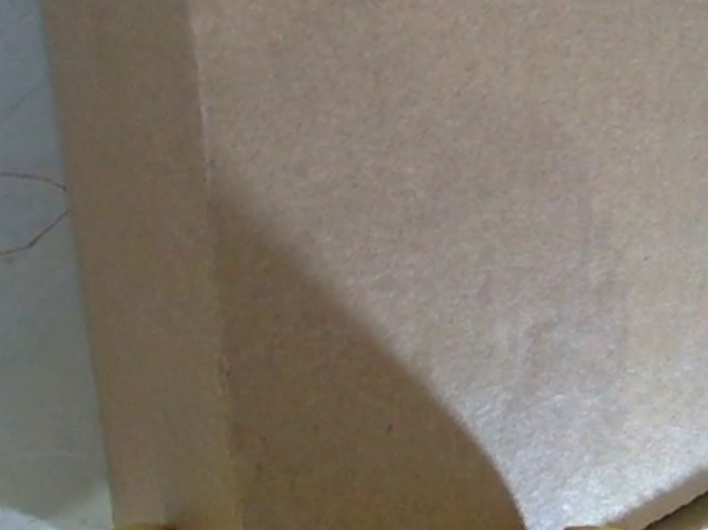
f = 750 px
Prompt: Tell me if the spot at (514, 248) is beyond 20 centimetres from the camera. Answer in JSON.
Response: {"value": false}

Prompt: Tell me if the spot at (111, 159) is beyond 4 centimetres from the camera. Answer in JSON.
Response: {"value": true}

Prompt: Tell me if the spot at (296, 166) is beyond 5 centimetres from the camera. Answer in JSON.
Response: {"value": true}

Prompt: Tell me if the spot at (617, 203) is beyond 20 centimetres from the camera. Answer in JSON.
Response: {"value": false}

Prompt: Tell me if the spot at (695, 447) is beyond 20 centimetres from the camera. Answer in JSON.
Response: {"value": false}

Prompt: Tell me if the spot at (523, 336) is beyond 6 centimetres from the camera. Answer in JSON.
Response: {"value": true}

